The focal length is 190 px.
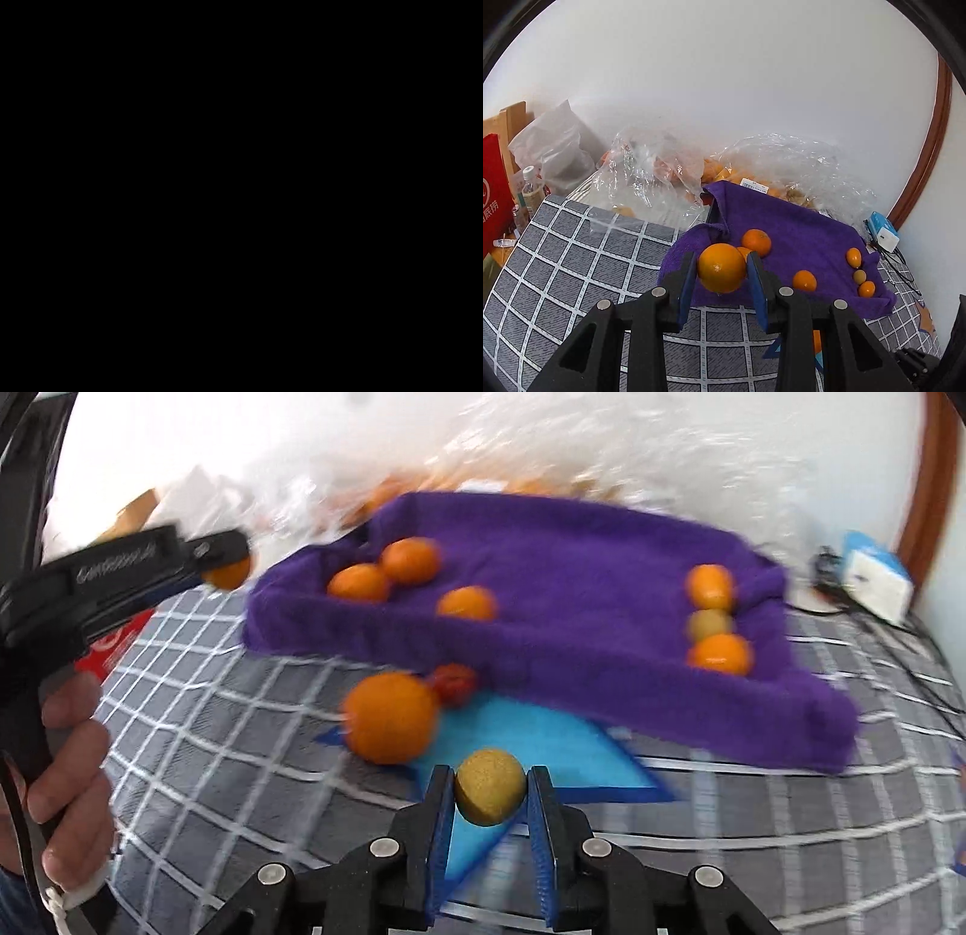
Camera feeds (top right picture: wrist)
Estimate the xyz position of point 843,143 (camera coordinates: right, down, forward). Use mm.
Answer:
(329, -178, 406)

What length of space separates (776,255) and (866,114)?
0.47 metres

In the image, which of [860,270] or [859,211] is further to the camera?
[859,211]

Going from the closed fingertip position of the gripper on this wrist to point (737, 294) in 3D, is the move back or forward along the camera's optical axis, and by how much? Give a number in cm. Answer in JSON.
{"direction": "forward", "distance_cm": 4.0}

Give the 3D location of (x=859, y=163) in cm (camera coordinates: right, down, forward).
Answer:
(40.9, -13.7, 42.9)

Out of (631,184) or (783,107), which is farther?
(783,107)

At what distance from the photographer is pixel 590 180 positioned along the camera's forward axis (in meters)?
0.28

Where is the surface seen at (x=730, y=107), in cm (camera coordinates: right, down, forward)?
(1.9, -23.0, 37.6)

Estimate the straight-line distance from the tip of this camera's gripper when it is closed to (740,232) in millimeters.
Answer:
152

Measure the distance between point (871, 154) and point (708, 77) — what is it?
0.51 metres

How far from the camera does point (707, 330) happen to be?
0.15m

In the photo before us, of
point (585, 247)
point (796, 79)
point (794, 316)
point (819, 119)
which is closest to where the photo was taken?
point (794, 316)

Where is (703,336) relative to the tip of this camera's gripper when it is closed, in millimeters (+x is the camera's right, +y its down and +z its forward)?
(-18, 84, 13)

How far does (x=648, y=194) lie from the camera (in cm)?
25.8

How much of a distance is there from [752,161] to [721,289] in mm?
333

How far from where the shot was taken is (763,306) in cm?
7.2

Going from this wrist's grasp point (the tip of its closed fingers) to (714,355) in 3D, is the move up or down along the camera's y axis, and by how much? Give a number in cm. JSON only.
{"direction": "down", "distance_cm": 9.8}

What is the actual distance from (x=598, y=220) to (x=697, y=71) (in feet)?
1.18

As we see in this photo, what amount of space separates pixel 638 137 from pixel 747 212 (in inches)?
9.27

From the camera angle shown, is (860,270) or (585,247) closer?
(585,247)

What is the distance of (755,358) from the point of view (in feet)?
0.44

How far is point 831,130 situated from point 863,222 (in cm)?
34.4

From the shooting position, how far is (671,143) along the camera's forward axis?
31.5cm

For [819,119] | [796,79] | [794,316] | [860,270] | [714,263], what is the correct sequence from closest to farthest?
[794,316] → [714,263] → [860,270] → [796,79] → [819,119]

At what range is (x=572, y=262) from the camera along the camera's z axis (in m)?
0.15

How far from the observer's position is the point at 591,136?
39.9 centimetres

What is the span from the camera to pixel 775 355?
138mm
